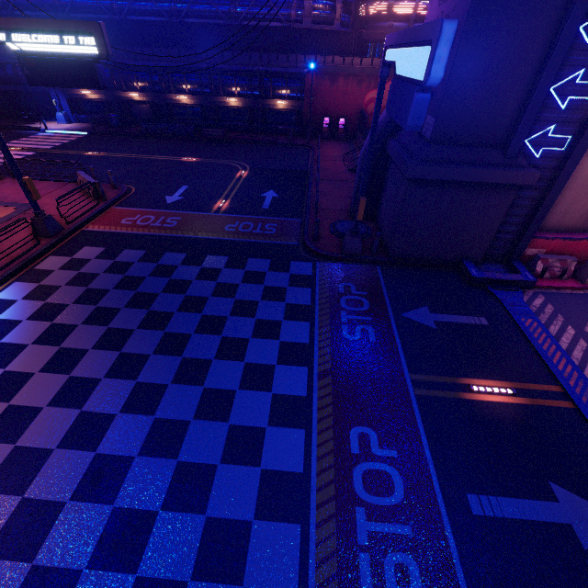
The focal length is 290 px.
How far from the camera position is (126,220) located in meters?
15.1

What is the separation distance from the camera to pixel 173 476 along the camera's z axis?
20.2ft

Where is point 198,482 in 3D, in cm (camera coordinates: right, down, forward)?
(-197, 390, 608)

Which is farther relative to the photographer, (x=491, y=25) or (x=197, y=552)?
(x=491, y=25)

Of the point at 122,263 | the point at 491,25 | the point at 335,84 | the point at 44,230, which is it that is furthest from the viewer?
the point at 335,84

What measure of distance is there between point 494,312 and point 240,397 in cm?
929

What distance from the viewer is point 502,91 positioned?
363 inches

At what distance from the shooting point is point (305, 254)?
43.0ft

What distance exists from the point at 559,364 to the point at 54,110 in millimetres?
46581

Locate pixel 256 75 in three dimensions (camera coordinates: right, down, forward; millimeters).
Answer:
(-3654, -21431, 28875)

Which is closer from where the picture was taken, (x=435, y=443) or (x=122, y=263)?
(x=435, y=443)

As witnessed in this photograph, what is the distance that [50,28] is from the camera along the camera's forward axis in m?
8.71

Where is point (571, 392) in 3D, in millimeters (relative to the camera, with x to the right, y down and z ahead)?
(7530, 2685, 7992)

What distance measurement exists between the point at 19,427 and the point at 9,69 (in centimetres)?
4101

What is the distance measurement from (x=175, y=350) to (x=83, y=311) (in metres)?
3.84

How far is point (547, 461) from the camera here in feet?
21.8

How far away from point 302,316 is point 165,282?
17.9ft

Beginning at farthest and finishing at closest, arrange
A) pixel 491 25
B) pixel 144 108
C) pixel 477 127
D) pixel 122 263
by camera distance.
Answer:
1. pixel 144 108
2. pixel 122 263
3. pixel 477 127
4. pixel 491 25

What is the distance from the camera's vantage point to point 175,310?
394 inches

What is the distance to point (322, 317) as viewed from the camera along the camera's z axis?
10.0 m

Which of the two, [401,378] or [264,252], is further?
[264,252]

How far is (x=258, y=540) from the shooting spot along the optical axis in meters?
5.39

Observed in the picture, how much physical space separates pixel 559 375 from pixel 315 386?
23.2 feet
